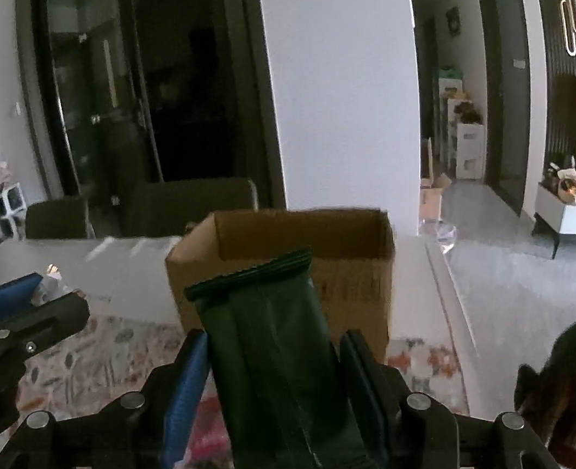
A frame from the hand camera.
What distance is there between the dark green snack bar at (276, 383) and the box at (356, 288) in centimeters? Round it. Answer in JSON. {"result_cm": 20}
Which of the two, the dark green snack bar at (276, 383) or the box at (356, 288), is further from the camera? Answer in JSON. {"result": "box"}
Say the depth of pixel (220, 313). [centimeters] Round it. Answer in JSON. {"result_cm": 12}
How far away does pixel (183, 220) sit from the point where this was shot in centimeters? Round it. Answer in JSON. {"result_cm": 80}
What's the distance to pixel (131, 280) from the camera position in centimeters? Round it. Answer in JSON. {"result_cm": 61}
